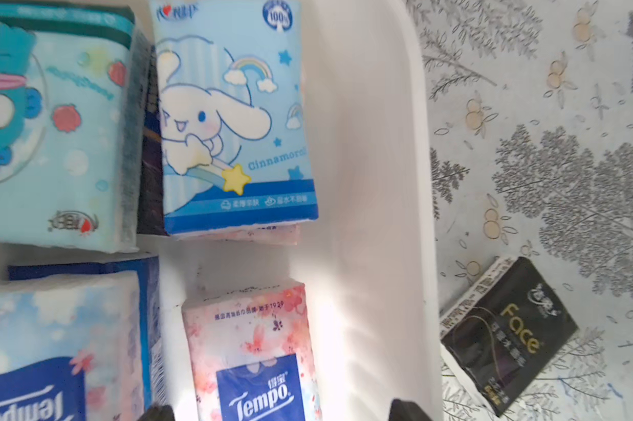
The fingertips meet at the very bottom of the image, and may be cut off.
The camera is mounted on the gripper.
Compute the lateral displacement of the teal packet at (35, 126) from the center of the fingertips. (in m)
0.071 m left.
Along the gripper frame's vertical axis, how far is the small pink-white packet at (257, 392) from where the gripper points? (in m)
0.030 m down.
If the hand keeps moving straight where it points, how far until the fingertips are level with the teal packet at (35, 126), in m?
0.041 m.
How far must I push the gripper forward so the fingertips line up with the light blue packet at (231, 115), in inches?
2.0 in.
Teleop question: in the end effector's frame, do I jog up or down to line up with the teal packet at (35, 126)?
Up.
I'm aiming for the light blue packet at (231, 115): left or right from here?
Left.
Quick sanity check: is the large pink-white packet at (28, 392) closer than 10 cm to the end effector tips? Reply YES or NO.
YES.
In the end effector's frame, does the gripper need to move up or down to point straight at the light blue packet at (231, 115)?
Up.
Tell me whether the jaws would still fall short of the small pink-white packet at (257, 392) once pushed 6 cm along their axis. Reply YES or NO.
NO.
